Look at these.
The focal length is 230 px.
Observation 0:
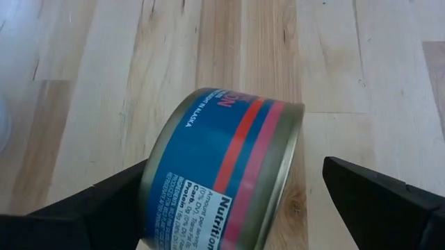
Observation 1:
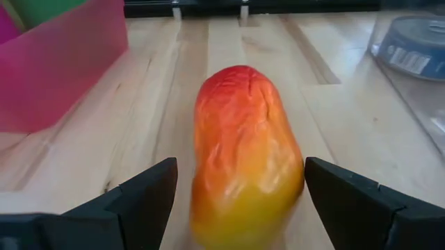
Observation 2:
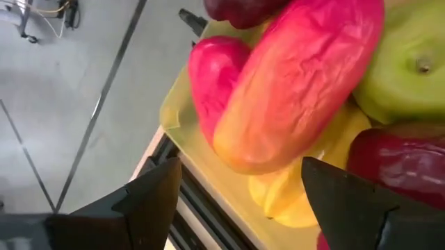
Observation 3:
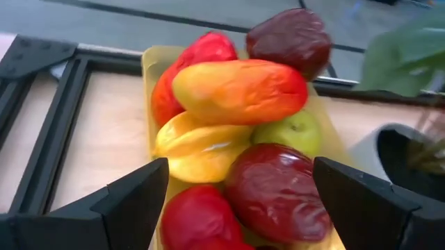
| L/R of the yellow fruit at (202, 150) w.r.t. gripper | left |
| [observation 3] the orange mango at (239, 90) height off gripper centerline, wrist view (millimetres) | up: 22 |
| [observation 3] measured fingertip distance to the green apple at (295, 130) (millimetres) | 130 |
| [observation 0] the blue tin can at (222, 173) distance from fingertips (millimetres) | 41 |
